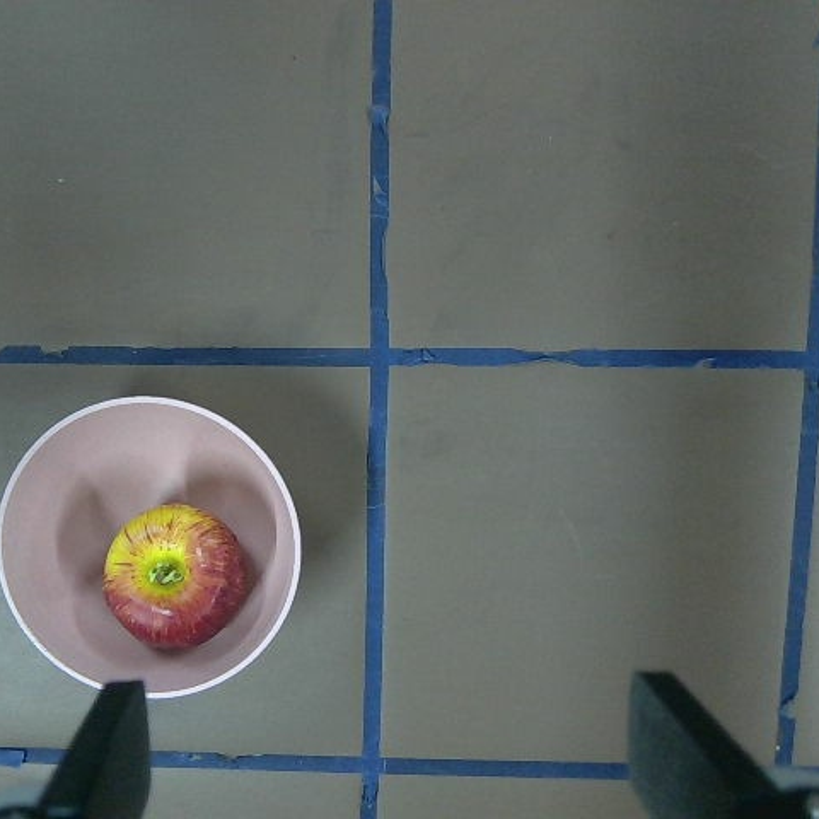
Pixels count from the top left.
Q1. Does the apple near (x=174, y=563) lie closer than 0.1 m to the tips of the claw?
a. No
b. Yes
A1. a

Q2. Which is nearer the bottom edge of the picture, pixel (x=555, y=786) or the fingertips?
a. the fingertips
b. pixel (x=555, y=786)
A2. b

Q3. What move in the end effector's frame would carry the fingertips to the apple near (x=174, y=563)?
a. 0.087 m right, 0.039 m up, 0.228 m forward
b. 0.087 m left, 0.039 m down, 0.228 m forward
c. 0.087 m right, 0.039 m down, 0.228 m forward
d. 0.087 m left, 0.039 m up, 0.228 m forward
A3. b

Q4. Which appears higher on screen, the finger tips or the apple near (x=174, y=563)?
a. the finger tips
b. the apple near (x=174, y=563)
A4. b

